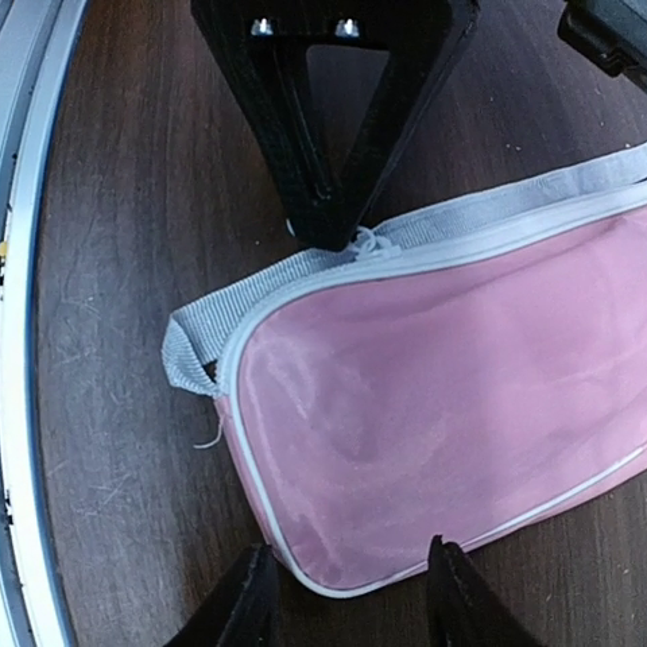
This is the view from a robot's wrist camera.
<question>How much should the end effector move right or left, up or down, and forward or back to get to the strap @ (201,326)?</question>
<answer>Left 4.6cm, up 3.0cm and forward 6.2cm</answer>
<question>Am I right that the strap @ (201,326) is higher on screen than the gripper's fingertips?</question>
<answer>Yes</answer>
